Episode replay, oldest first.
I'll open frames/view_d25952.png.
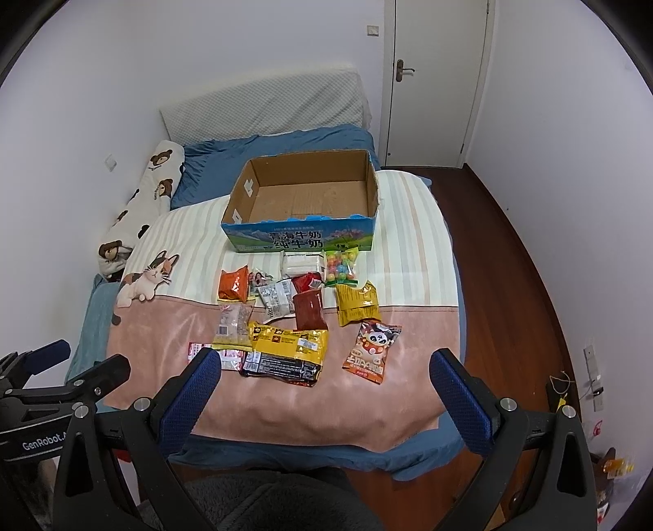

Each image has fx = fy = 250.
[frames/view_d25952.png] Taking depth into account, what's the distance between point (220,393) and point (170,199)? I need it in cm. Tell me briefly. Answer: Roughly 122.7cm.
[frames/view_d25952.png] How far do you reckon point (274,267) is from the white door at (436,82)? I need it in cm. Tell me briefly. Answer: Looks like 190.6cm.
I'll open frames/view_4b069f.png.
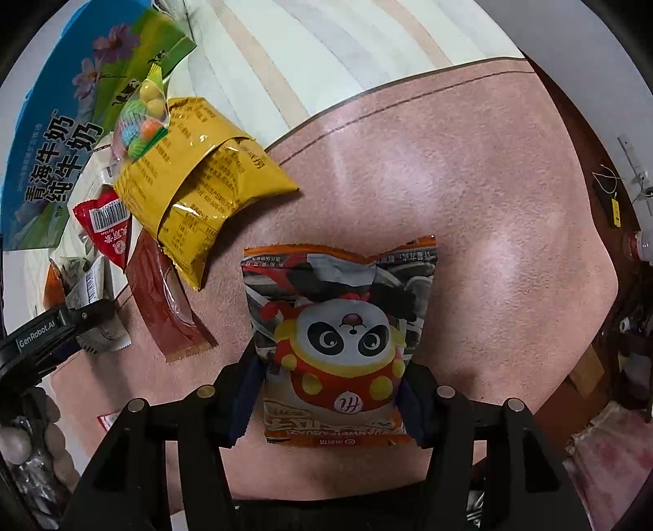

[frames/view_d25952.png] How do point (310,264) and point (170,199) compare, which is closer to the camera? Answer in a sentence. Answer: It looks like point (310,264) is nearer.
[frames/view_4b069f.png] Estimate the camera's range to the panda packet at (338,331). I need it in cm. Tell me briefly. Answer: Approximately 8.4cm.
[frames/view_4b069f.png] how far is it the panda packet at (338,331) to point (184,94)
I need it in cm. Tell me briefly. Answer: Around 20.7cm.
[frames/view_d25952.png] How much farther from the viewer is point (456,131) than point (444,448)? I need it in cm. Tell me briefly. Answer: 114.5cm more distance.
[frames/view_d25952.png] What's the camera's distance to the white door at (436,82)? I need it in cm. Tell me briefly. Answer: 134.0cm from the camera.
